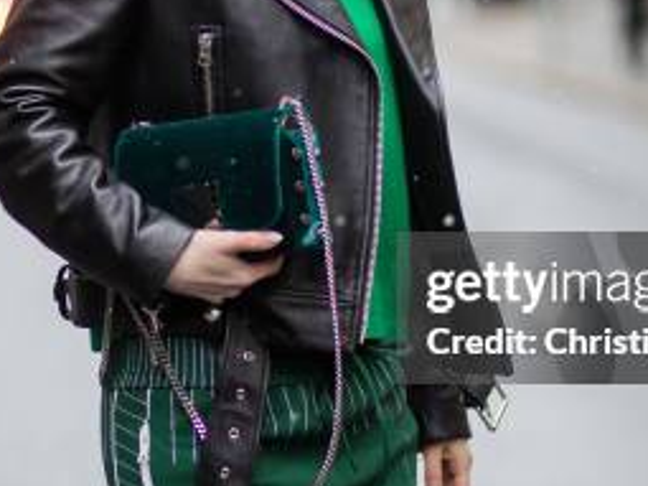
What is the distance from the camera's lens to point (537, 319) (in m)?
3.21

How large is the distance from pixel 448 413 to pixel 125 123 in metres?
0.52

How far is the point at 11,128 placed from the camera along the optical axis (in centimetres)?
261

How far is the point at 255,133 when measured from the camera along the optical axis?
2565 mm

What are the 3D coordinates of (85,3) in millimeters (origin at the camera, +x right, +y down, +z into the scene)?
(-253, -253, 2620)

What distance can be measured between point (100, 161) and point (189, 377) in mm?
256

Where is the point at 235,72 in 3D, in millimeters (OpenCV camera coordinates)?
(-94, -181, 2628)

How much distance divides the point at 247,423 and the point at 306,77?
1.22 feet

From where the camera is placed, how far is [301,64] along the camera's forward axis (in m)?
2.64

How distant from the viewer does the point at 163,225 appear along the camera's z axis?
2.56 meters

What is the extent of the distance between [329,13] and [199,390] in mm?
426

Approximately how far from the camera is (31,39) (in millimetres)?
2632

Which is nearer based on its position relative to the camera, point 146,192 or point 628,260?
point 146,192

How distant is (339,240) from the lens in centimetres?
266

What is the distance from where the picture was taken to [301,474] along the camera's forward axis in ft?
8.80

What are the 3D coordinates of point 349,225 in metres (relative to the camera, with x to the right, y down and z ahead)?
(0.03, -0.02, 2.66)

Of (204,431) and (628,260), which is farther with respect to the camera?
(628,260)

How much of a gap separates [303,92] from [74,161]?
256mm

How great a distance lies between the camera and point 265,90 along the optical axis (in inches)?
103

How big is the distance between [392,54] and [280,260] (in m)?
0.29
